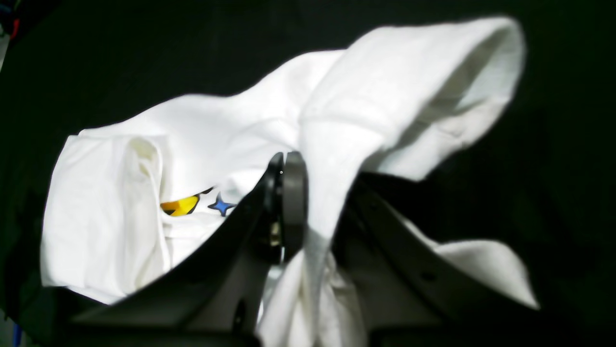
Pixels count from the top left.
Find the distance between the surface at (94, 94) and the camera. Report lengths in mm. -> 338 mm
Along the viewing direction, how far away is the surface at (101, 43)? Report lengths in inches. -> 13.8 in
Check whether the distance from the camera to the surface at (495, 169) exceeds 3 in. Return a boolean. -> true
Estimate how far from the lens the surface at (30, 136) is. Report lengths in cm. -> 38.0 cm
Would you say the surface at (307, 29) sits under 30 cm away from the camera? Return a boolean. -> true
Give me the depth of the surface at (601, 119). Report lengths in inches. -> 6.2 in
